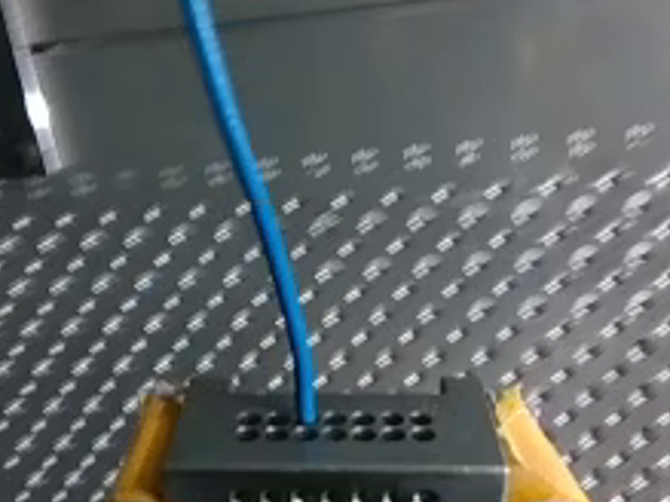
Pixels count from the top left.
How far does the connector at (338, 445) sit from the surface at (200, 393)?
Answer: About 0.9 inches apart.
How far is the surface at (87, 319) beyond the connector at (338, 445) as seen from the camera?
Answer: The surface at (87, 319) is 11.6 inches farther back.
Depth-wise, the surface at (29, 26) or the surface at (200, 393): which comes first?
Answer: The surface at (200, 393) is closest.
Tell me the distance from the camera to the surface at (659, 497).
Answer: 15.2 inches from the camera.
Estimate the camera's range to the surface at (4, 166).
Answer: 14.9 inches or so.
What's the depth to the surface at (126, 142)?
Answer: It's about 14.6 inches away.
How far back from the lens is the surface at (331, 7)?
Answer: Maybe 13.3 inches.
